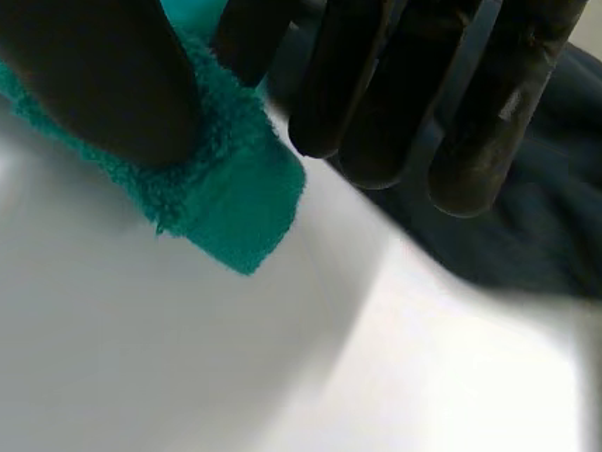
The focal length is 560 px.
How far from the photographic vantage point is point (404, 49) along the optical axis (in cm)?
12.9

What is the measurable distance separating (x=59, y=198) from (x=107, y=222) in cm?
1.4

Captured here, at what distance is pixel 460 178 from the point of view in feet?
0.38

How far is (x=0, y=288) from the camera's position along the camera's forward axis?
0.14 m

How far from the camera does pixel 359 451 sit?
0.17m

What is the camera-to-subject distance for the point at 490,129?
0.379 feet

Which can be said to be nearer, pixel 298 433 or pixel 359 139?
pixel 359 139

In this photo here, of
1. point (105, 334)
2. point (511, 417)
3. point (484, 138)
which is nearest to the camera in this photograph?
point (484, 138)

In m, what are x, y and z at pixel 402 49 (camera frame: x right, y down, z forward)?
(0.024, -0.042, 0.129)

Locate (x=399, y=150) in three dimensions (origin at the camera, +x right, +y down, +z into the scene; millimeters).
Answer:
(23, -18, 131)

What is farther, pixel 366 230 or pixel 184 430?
pixel 366 230

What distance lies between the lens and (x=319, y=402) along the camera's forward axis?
0.17m

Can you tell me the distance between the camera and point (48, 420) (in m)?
0.13

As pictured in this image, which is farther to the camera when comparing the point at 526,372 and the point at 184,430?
the point at 526,372

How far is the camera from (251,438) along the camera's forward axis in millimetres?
156

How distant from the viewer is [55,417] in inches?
5.20

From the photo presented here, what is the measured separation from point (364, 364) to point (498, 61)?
4.25 inches

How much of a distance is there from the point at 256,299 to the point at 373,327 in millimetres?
45

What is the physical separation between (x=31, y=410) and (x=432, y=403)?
0.13 meters

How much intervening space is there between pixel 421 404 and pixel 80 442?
0.364ft

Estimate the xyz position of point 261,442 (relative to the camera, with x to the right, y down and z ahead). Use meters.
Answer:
(-0.011, 0.060, 0.157)

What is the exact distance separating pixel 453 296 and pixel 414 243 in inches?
1.06

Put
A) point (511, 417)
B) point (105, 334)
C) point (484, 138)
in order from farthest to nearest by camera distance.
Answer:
point (511, 417) > point (105, 334) > point (484, 138)
